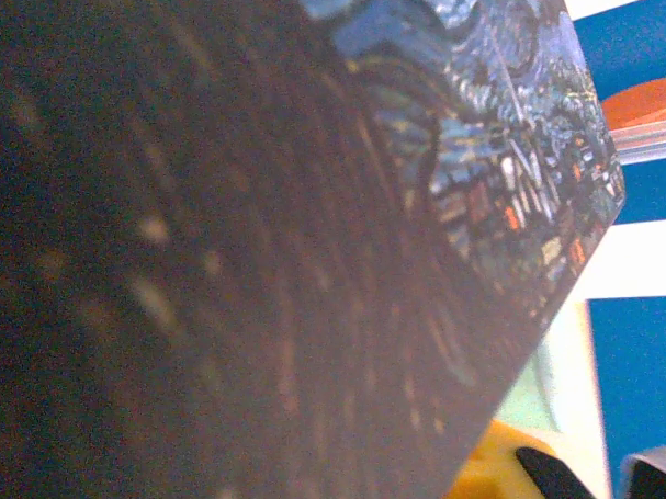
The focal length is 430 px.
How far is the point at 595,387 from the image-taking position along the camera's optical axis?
1.948 ft

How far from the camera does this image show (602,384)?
59.2 cm

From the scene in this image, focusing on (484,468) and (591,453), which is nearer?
(484,468)

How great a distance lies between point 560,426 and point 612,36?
0.434 metres

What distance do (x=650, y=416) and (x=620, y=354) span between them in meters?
0.081

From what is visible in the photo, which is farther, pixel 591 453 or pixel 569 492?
pixel 591 453

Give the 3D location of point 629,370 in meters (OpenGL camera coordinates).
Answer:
(0.407, -0.166, -0.582)

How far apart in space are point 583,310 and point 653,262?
0.382 ft

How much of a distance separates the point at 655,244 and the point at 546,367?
39.6 cm

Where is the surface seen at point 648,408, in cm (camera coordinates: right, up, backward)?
(41.7, -21.0, -56.0)

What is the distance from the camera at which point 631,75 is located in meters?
0.531

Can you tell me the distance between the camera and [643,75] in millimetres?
530

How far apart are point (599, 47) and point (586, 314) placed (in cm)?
36.2

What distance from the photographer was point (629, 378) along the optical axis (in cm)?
57.9

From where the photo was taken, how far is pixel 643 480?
163 millimetres

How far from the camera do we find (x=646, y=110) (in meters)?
0.591

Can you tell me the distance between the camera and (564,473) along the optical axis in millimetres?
59

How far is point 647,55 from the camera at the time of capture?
1.639 feet

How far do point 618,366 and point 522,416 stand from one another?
0.252 metres

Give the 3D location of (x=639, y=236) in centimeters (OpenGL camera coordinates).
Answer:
(45.0, 1.9, -62.1)
